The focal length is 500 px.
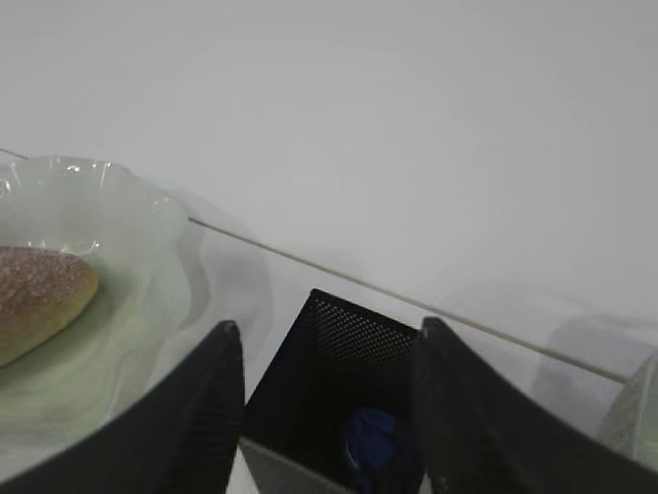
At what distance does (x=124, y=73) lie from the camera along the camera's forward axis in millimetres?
528

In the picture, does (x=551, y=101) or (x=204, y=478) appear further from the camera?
(x=551, y=101)

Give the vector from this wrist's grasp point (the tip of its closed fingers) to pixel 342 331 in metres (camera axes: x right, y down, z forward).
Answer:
(0.007, 0.024, 0.119)

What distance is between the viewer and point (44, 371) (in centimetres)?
31.6

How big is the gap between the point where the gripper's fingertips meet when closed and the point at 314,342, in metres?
0.14

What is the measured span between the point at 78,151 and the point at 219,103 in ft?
0.44

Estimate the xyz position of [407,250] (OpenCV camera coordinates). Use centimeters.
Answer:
(5.8, 1.8, 37.9)

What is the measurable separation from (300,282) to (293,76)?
25.4cm

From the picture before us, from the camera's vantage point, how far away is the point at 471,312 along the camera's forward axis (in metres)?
0.34

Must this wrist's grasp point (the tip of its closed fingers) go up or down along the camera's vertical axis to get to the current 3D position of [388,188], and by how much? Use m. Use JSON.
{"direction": "up", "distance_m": 0.057}

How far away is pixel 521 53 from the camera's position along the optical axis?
0.55 m

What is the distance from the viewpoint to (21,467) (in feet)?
0.93

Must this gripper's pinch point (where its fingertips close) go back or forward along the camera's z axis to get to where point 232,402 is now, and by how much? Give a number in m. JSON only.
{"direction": "back", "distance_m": 0.018}

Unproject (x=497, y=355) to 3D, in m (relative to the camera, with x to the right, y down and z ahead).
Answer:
(0.107, 0.082, 0.325)

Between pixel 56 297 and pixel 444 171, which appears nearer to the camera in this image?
pixel 56 297

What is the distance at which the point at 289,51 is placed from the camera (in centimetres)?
55.2

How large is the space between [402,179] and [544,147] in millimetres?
134

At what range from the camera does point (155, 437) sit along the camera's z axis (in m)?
0.07

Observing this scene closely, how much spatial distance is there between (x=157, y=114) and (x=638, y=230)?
0.43 m

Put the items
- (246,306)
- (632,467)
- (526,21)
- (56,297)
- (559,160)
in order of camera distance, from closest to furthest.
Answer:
1. (632,467)
2. (56,297)
3. (246,306)
4. (559,160)
5. (526,21)

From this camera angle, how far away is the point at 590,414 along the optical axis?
0.987 feet

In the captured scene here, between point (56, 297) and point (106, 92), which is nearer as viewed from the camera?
point (56, 297)

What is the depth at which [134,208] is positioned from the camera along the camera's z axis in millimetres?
353

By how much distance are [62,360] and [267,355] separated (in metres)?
0.13

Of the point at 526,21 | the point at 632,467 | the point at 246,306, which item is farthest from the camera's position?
the point at 526,21

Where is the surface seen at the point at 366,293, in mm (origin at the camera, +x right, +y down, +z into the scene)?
(25, 47, 356)

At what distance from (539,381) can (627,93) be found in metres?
0.33
